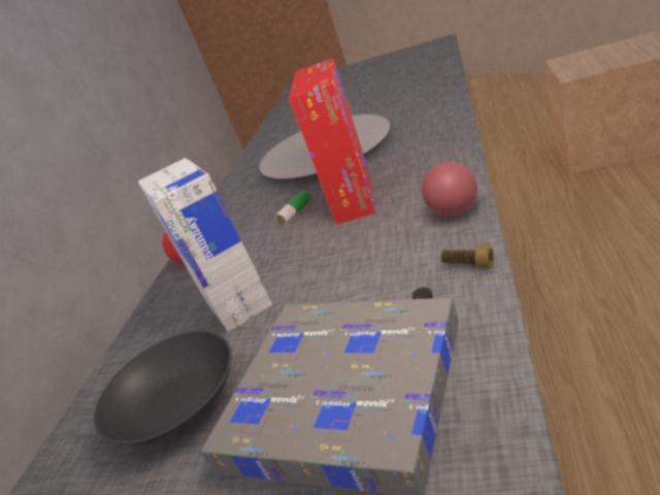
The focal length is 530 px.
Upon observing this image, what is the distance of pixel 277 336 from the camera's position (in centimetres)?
54.6

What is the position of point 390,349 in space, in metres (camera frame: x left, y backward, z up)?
(-0.054, -0.477, -0.091)

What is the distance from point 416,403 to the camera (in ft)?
1.365

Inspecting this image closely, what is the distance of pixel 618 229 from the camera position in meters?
1.644

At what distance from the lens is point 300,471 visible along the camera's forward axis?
416mm

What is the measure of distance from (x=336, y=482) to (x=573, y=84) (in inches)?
70.57

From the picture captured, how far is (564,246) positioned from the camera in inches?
65.32

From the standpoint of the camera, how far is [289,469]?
420 millimetres

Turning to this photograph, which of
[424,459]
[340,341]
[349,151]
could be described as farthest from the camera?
[349,151]

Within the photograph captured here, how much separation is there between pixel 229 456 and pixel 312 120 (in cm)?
42.6

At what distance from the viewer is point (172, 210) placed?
1.837 ft

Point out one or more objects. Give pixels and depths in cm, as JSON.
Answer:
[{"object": "box", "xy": [206, 241], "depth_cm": 58.8}, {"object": "battery", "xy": [293, 207], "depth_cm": 83.3}, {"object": "bolt", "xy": [466, 257], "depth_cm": 58.0}, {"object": "ball", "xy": [450, 189], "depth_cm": 64.3}]

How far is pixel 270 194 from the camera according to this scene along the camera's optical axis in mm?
950

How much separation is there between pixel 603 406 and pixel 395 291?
0.833m

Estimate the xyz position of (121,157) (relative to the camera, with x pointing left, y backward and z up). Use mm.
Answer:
(455, -1177, 197)

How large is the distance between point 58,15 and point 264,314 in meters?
0.832

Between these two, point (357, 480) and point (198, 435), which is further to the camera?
point (198, 435)

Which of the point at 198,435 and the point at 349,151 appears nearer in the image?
the point at 198,435
